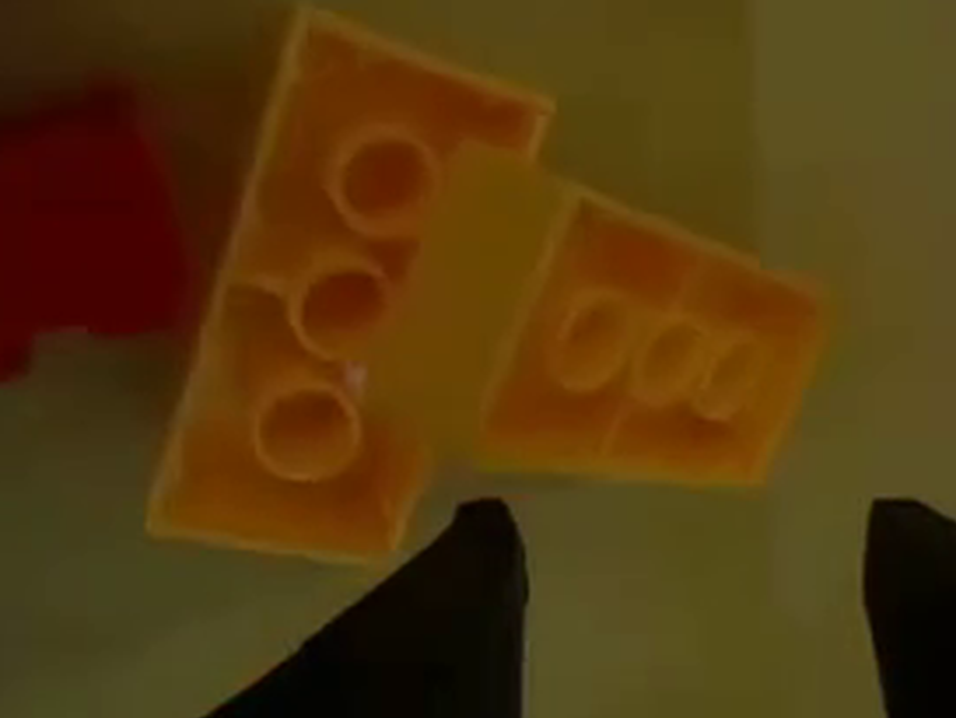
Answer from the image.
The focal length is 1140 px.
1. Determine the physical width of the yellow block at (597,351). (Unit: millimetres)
about 33 mm
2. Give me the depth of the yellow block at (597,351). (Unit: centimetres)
about 13.4 cm
